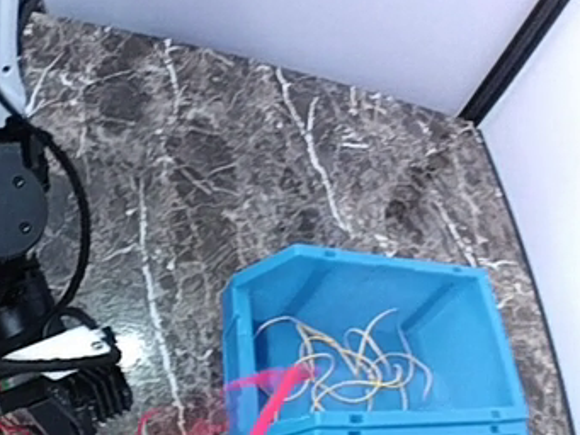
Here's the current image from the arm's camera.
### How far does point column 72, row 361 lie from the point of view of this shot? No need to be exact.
28 centimeters

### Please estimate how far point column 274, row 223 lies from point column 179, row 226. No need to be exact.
11 centimeters

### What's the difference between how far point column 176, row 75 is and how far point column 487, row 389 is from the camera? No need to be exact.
23 centimeters

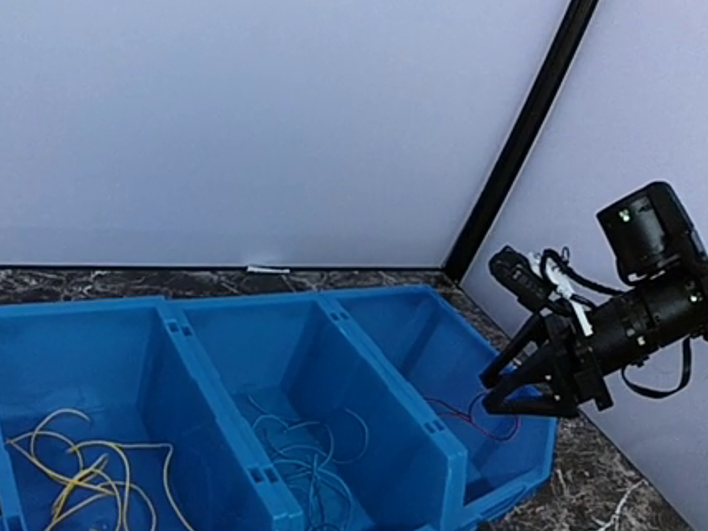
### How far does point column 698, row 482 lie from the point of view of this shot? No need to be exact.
65 centimeters

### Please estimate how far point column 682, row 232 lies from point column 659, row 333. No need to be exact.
8 centimeters

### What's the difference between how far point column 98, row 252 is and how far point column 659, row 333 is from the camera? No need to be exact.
22 centimeters

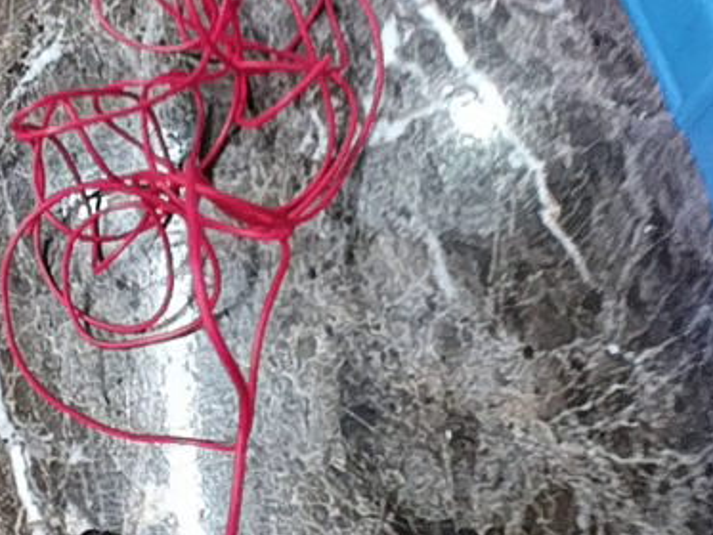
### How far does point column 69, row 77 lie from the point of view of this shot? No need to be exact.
20 centimeters

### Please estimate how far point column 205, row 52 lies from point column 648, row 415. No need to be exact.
16 centimeters

